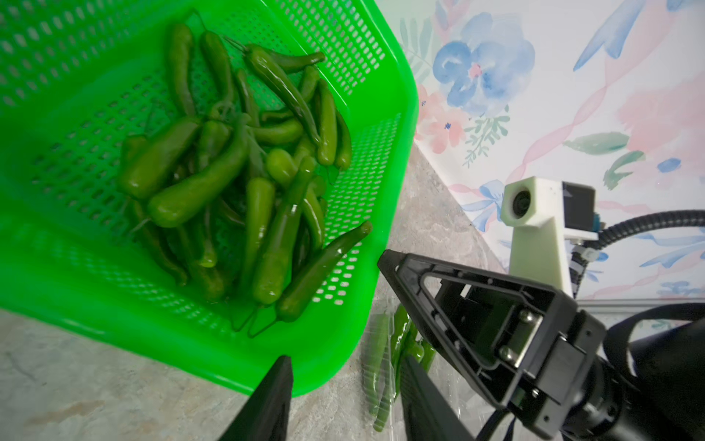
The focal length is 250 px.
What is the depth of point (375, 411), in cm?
29.0
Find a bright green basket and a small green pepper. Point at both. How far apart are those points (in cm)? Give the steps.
Bright green basket: at (82, 52), depth ≈ 16.2 cm
Small green pepper: at (143, 178), depth ≈ 15.1 cm
Difference across the image ≈ 9.4 cm
Depth difference = 16.2 - 15.1 = 1.1 cm
Distance = √(difference across the image² + depth difference²) = √(9.4² + 1.1²) = 9.5 cm
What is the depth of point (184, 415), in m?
0.18
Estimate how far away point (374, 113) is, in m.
0.35
